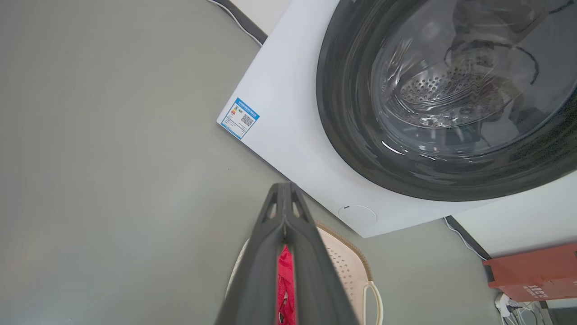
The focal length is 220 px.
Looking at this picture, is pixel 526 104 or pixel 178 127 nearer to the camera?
pixel 526 104

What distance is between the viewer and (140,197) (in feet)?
1.301

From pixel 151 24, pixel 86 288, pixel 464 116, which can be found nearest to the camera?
pixel 86 288

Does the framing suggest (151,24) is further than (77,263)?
Yes

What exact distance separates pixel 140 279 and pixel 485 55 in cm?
65.7

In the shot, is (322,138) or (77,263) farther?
(322,138)

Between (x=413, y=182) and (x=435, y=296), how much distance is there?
2.166 ft

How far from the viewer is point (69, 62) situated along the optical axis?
42.0cm

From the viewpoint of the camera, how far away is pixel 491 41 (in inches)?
12.66

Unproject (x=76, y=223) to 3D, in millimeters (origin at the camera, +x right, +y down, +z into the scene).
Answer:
(-323, 75, 322)

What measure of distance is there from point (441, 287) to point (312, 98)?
3.160 ft

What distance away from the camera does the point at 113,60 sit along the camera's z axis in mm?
485

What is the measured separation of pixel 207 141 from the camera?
0.549 meters

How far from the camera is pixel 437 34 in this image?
1.112 ft

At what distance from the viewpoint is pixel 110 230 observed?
34.5 centimetres

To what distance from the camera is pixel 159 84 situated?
53.5 centimetres

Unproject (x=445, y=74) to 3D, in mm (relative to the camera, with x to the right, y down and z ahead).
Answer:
(274, -175, 379)

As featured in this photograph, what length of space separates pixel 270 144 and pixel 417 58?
347mm

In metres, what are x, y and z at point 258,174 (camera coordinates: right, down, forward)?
(-0.085, 0.002, 0.605)

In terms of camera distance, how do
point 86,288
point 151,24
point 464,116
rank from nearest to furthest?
1. point 86,288
2. point 464,116
3. point 151,24

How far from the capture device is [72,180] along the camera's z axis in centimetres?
34.2

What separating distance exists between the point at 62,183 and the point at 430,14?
24.42 inches

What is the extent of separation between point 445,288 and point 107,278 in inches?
45.13
